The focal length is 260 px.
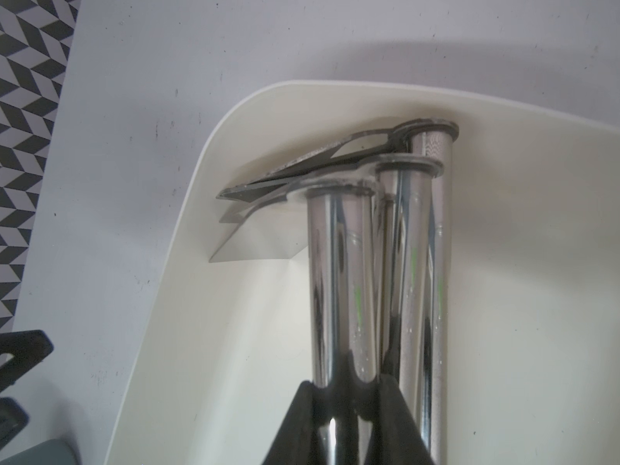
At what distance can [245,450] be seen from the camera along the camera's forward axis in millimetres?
212

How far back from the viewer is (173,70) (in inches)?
11.58

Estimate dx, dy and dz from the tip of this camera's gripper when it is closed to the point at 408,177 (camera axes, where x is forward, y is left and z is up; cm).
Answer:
(2.4, -3.5, 7.6)

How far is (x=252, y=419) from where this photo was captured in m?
0.21

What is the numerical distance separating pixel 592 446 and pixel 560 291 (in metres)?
0.08

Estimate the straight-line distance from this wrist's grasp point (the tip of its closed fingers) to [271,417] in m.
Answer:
0.15

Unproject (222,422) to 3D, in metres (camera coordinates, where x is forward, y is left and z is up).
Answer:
(0.222, 0.074, -0.151)

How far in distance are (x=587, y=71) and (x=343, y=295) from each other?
8.29 inches

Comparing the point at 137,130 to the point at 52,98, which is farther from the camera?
the point at 52,98

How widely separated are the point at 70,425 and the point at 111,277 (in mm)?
168

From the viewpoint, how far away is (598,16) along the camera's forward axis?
0.512 feet

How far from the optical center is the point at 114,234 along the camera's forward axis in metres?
0.30

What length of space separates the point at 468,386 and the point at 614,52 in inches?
8.29

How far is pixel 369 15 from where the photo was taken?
8.43 inches

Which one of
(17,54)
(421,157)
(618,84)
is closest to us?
(421,157)

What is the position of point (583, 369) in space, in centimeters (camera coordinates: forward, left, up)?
(13.8, -15.5, -7.2)

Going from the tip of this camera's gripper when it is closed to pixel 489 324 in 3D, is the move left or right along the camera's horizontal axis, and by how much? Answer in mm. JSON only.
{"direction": "right", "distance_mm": 103}

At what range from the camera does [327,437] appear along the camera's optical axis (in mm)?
72

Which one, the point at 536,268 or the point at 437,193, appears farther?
the point at 536,268

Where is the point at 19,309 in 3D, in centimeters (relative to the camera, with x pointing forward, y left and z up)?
(36.7, 38.9, -9.7)

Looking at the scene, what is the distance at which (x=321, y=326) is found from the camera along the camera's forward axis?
3.12 inches

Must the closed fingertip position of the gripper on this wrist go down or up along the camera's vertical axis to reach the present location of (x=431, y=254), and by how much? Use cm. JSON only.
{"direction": "up", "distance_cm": 4.4}

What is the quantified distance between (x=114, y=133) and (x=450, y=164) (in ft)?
1.21

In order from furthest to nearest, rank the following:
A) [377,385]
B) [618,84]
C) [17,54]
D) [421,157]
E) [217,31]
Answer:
[17,54] > [217,31] > [618,84] > [421,157] > [377,385]

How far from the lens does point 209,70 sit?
0.27 meters

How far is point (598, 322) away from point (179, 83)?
0.39m

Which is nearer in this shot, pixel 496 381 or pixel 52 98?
pixel 496 381
